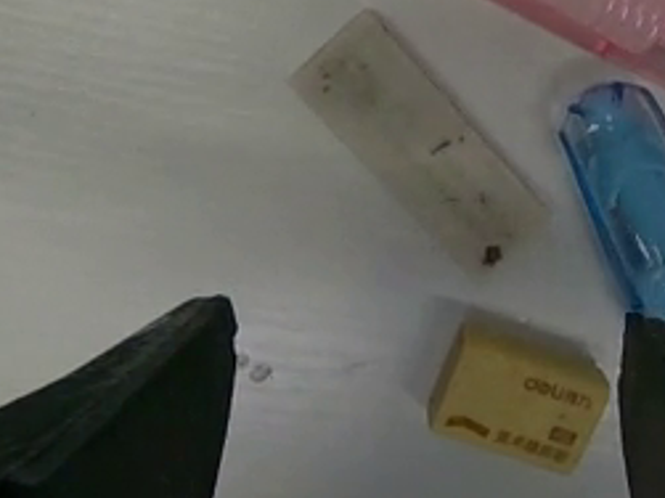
Prompt: I need the width of the small white labelled eraser at (364, 80). Report lengths in centimeters. No need to be exact.
Response: 2 cm wide.

Prompt: is the small beige eraser at (517, 393) thinner than 6 cm across
Response: yes

Prompt: Actual length of the small white labelled eraser at (364, 80), please. Report lengths in centimeters. No need to be exact.
Response: About 5 cm.

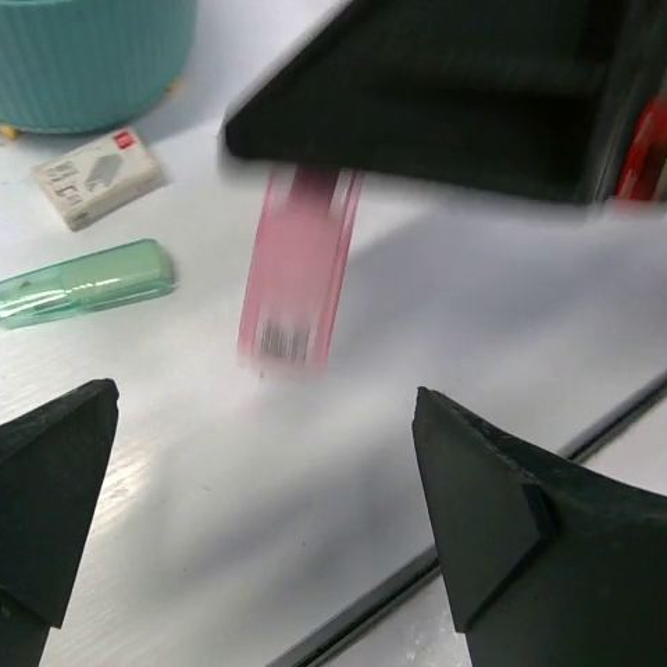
Prompt: I need the width of the small white eraser. Report lengths in centimeters. No need to be exact.
Response: 3 cm wide.

Prompt: Actual length of the small white eraser, please. Report lengths in centimeters. No need to be exact.
Response: About 5 cm.

